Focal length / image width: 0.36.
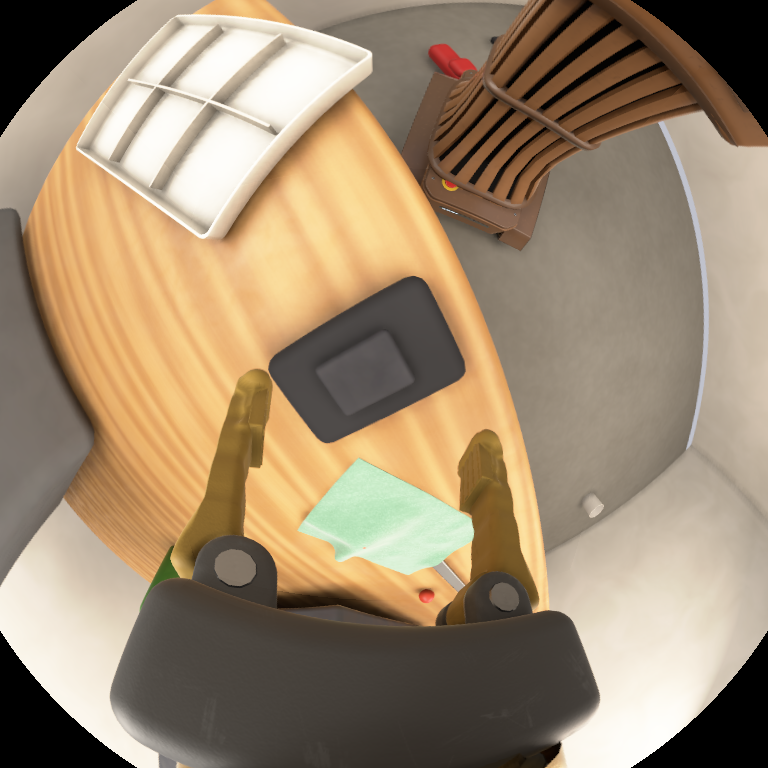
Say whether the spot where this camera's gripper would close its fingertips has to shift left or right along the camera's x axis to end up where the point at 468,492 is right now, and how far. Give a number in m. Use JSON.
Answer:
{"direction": "right", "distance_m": 0.042}

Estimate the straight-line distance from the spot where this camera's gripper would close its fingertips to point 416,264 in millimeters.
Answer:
131

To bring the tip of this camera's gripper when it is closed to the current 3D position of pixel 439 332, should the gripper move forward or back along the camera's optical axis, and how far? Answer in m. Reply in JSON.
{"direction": "forward", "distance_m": 0.055}

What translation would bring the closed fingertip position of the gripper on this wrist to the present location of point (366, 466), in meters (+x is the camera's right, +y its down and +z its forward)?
(-0.012, 0.063, 0.134)

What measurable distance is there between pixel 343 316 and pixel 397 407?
8.0 cm

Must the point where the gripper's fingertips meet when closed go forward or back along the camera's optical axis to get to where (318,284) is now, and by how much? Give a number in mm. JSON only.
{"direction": "forward", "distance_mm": 65}

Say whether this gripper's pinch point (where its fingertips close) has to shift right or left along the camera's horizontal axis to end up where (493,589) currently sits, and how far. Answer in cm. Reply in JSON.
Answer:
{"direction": "right", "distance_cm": 3.3}

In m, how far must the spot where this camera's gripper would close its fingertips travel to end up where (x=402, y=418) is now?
0.117

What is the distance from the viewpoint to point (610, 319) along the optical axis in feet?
3.023

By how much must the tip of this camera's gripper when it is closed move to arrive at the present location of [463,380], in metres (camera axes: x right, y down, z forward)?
(0.075, -0.023, 0.100)

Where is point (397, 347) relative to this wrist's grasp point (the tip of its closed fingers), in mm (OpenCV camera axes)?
(15, -45, 53)

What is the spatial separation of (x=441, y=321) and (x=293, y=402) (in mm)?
128

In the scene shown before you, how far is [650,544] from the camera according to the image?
108.4 centimetres

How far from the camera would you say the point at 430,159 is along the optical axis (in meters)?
0.539

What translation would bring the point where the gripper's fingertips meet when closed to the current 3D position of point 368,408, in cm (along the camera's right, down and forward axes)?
(-0.6, -0.1, 7.7)

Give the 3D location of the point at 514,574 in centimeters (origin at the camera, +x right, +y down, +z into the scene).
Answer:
(3.8, 5.6, 6.0)

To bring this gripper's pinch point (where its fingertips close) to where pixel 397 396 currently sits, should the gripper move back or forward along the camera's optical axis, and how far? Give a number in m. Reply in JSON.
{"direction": "forward", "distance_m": 0.074}

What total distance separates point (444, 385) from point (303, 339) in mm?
111

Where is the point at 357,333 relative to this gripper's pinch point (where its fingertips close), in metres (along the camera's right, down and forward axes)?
(-0.013, -0.055, 0.054)

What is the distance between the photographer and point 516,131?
0.355 metres
